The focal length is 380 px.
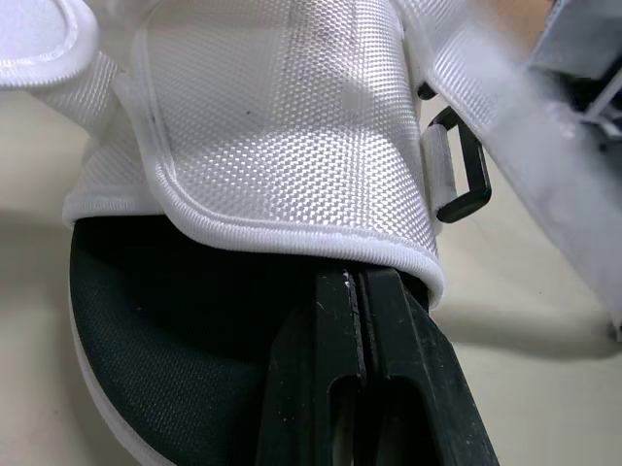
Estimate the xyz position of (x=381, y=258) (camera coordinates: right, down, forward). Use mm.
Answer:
(13, 4, 76)

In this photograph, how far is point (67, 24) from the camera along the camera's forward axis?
0.090 m

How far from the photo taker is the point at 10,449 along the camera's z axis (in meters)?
0.082

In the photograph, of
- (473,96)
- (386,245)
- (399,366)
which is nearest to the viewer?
(399,366)

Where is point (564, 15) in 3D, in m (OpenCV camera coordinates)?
(0.060, -0.053, 0.090)

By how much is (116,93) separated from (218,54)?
0.097 ft

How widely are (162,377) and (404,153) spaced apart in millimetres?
78

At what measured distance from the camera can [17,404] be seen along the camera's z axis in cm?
8.7

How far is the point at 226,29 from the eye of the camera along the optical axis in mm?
97

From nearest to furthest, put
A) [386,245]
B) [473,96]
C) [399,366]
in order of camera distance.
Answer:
1. [399,366]
2. [386,245]
3. [473,96]

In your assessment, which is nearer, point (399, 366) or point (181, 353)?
point (399, 366)

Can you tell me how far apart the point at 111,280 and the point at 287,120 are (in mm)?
60

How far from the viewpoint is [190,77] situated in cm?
9.3

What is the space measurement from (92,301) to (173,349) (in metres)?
0.025

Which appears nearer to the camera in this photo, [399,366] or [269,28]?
[399,366]

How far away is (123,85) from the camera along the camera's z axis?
9.6 cm

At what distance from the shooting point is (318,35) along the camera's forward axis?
0.100m

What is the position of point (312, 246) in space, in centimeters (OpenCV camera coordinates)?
(0.0, 0.2, 7.3)

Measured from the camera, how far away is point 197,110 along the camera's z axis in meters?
0.089

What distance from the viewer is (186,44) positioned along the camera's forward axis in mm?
97

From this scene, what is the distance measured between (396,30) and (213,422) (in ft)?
0.382
